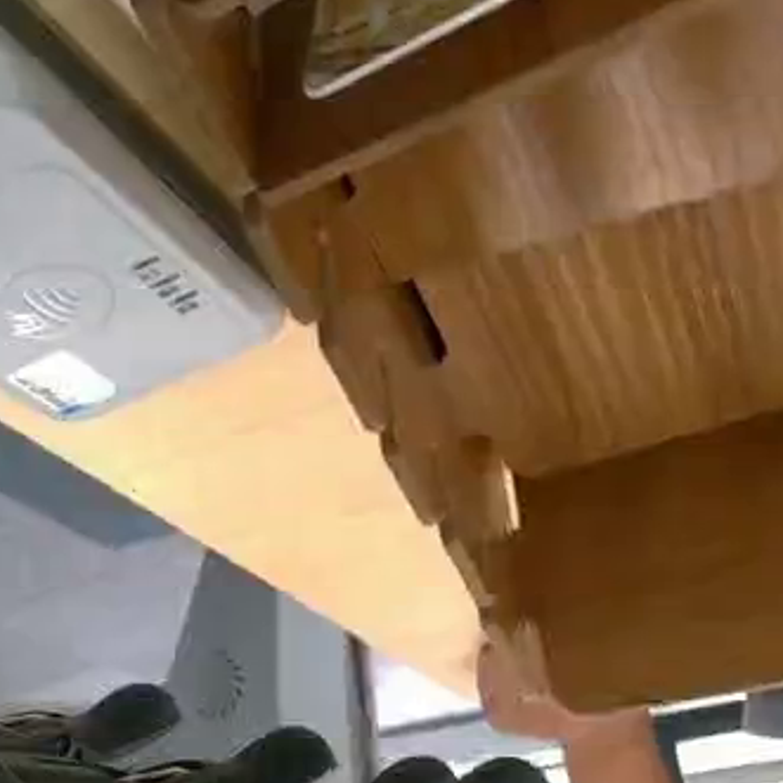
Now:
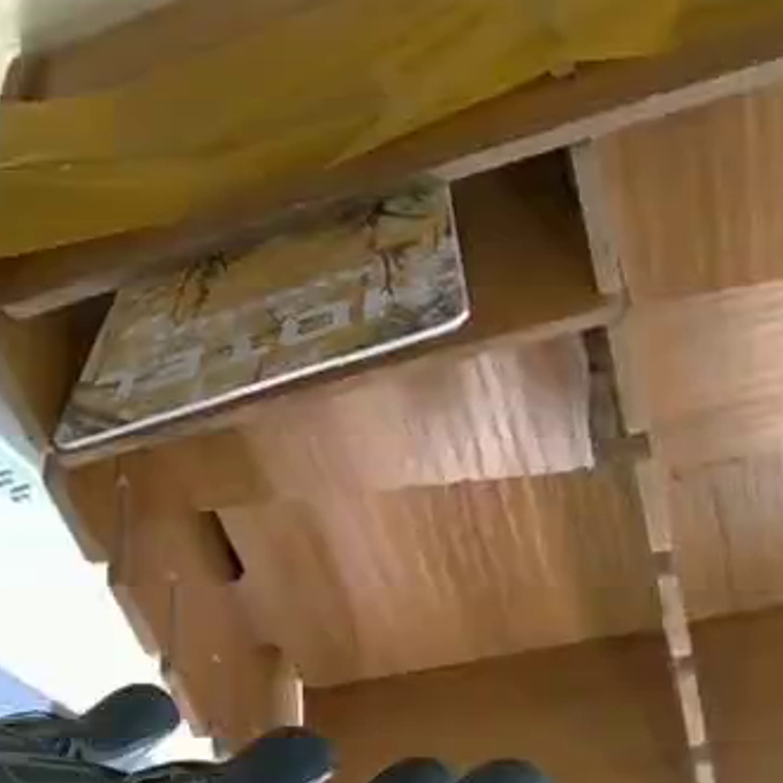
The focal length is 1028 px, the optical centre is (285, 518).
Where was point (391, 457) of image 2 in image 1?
[627, 170]
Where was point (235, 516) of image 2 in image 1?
[436, 283]
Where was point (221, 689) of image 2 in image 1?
[442, 478]
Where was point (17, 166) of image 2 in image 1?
out of view
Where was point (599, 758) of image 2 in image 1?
out of view
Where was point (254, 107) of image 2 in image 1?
out of view
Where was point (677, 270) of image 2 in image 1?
out of view
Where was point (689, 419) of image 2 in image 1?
out of view
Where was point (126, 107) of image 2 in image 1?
out of view
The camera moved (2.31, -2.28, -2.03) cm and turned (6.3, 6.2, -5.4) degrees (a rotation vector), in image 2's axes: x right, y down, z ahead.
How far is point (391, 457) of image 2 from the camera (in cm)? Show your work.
Same point in image 1: (627, 170)
Lens distortion: small
Corrected for the turn = (627, 170) rotated by (-6.3, -6.2, 5.4) degrees = (524, 327)
Parallax in x = 524 - 391 = 133 px
Pixels from centre = 524 - 285 = 239 px
Depth = (focal length * move right - pixels from centre * move ahead) / parallax = (1028 * 2.31 - 239 * (-2.03)) / 133 = (2374.68 - (-485.17)) / 133 = 2859.85 / 133 = 21.5 cm
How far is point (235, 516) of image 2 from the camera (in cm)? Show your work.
Same point in image 1: (436, 283)
Lens distortion: small
Corrected for the turn = (436, 283) rotated by (-6.3, -6.2, 5.4) degrees = (338, 411)
Parallax in y = 411 - 516 = -105 px
Pixels from centre = 411 - 518 = -107 px
Depth = (focal length * move down - pixels from centre * move ahead) / parallax = (1028 * (-2.28) - (-107) * (-2.03)) / (-105) = (-2343.84 - 217.21) / (-105) = -2561.05 / (-105) = 24.4 cm
